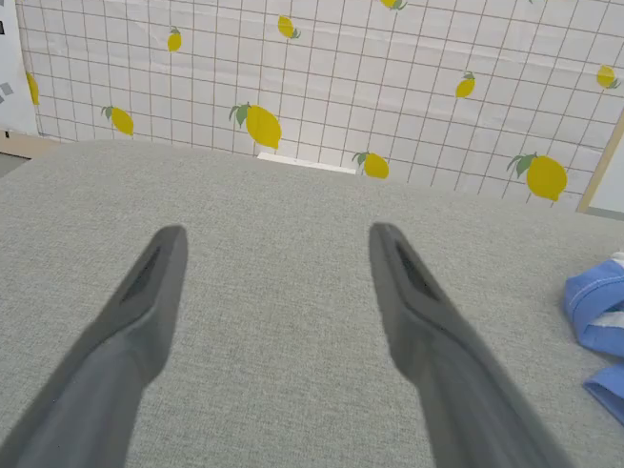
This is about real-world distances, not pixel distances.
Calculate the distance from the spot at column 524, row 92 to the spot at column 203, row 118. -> 64.1 centimeters
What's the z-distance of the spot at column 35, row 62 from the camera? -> 96.7 centimeters
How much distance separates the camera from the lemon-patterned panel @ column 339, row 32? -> 87.2 centimeters
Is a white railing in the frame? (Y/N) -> N
